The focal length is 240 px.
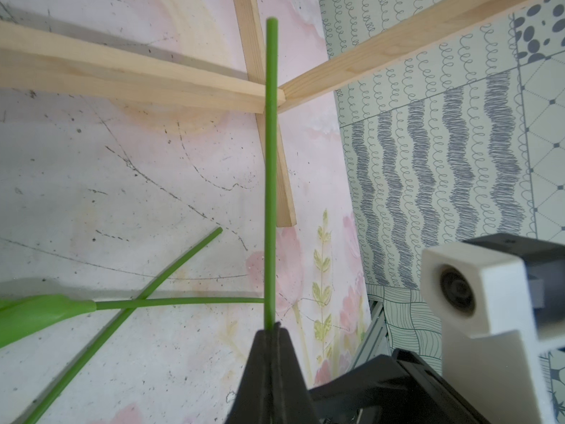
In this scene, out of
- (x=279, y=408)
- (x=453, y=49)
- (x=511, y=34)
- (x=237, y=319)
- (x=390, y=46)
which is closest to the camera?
(x=279, y=408)

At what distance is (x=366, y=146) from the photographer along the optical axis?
0.532m

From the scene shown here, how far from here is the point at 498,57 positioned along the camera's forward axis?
0.387 m

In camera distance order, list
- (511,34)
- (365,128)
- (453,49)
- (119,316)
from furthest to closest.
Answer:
(365,128)
(453,49)
(511,34)
(119,316)

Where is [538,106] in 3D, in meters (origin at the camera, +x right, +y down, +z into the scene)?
(0.378, -0.147, 0.374)

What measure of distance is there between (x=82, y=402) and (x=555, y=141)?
0.605 meters

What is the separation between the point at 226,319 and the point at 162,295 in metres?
0.071

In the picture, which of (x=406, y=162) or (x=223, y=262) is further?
(x=406, y=162)

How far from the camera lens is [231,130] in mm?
254

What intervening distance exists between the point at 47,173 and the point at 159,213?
2.73 inches

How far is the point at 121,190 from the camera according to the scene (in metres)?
0.166

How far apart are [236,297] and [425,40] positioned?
10.14 inches

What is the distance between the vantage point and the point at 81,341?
0.471ft

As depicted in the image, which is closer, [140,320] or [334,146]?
[140,320]

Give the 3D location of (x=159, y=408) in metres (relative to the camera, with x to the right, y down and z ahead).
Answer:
(-0.092, 0.137, 0.177)

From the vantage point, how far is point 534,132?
0.382m

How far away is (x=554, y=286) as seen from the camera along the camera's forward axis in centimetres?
9.6

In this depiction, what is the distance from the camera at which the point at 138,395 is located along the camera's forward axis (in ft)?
0.548

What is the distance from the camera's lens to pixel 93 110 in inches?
6.13

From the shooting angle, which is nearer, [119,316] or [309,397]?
[309,397]

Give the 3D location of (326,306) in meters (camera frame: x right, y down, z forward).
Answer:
(0.068, 0.137, 0.383)

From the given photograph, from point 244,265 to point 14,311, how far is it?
0.167m

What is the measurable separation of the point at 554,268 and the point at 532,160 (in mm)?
418
